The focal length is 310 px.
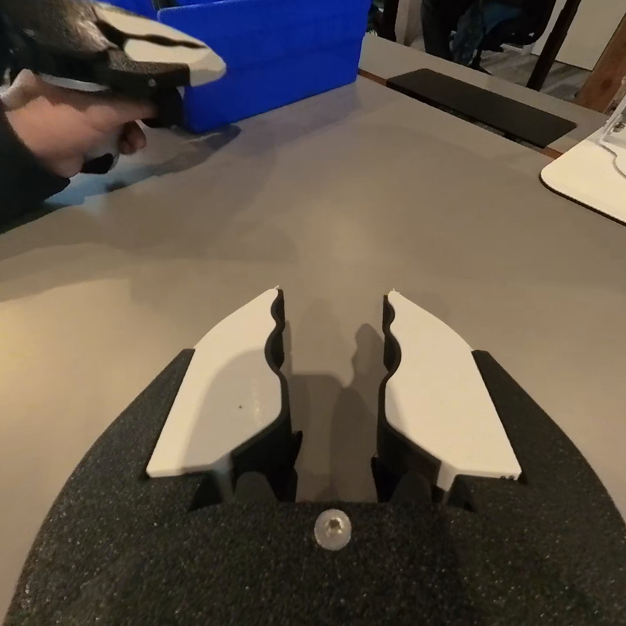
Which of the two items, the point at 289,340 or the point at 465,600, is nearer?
the point at 465,600

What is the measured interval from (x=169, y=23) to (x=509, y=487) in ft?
1.279

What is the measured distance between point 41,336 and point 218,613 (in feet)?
0.729

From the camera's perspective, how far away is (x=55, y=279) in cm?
22.9

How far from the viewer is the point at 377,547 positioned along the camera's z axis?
0.045 meters

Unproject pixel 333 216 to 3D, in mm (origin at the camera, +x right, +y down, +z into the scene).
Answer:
(19, -83, 269)

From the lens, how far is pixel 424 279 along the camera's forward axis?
0.224 metres

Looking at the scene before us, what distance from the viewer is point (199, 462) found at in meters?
0.063

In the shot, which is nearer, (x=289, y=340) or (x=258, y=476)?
(x=258, y=476)

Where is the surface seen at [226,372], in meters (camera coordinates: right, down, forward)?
(-0.023, 0.016, 0.085)

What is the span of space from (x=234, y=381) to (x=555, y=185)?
0.360 m

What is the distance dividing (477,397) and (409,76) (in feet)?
1.861

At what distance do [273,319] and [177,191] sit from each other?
0.800 ft

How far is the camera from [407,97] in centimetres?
42.6

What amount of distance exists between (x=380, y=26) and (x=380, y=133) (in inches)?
93.43

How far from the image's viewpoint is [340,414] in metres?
0.165

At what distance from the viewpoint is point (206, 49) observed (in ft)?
0.890

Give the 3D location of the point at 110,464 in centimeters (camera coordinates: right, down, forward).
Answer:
(-4.0, 3.0, 6.4)

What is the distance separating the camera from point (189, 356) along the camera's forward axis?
3.60 inches

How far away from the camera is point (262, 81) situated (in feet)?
1.198
